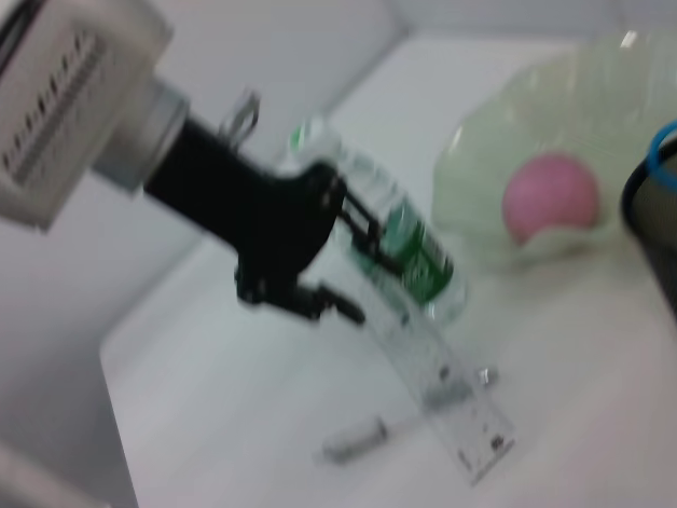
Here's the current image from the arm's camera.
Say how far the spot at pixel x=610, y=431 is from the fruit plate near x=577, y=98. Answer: 28.9 cm.
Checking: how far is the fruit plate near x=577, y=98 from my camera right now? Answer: 53.6 cm.
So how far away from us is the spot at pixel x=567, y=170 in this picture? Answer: 44.1 cm.
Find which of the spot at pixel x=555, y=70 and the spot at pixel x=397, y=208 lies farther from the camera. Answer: The spot at pixel x=555, y=70.
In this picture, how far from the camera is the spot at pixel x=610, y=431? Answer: 36.1 cm.
